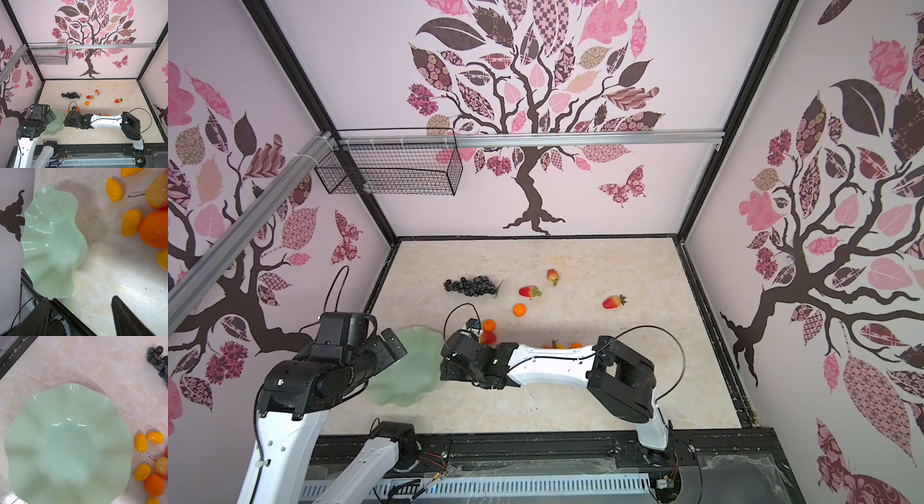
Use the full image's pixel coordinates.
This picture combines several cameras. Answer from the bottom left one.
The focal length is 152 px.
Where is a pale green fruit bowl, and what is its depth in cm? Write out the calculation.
Position in the image: (22, 438)
Edge pixels: (8, 461), (132, 444)
Span in pixels = √((132 - 8)² + (461 - 444)²) = 125 px
Real span ≈ 23.2 cm
Distance = focal length · real span / span in pixels = 152 · 23.2 / 125 = 28.2 cm
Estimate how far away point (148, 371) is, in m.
0.384
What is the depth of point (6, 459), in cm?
31.0
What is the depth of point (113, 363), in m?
0.372
